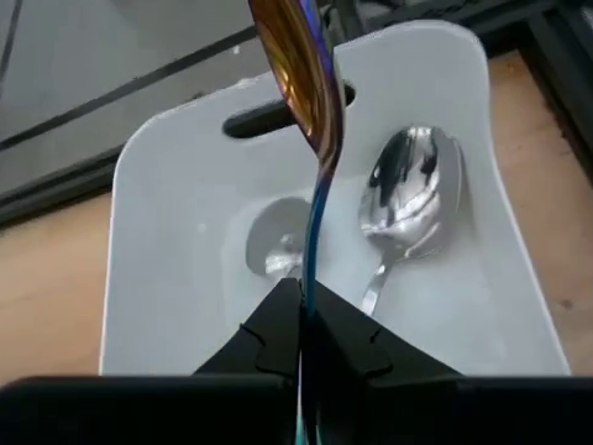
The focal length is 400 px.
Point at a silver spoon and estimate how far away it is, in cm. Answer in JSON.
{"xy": [413, 187], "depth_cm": 16.0}
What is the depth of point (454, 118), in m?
0.140
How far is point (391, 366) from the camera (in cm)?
6.0
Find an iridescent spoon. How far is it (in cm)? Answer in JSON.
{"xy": [300, 79], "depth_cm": 9.0}
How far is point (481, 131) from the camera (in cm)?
12.7
